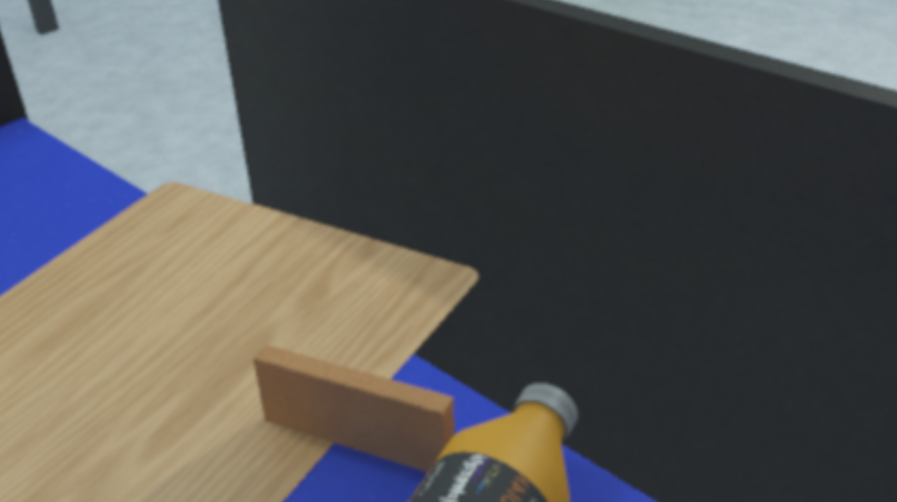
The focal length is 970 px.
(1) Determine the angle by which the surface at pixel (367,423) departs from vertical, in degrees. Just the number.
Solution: 0
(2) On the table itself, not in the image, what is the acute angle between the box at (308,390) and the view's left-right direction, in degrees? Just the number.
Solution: 23
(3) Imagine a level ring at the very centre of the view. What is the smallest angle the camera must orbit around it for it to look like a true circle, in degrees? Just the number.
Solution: 55
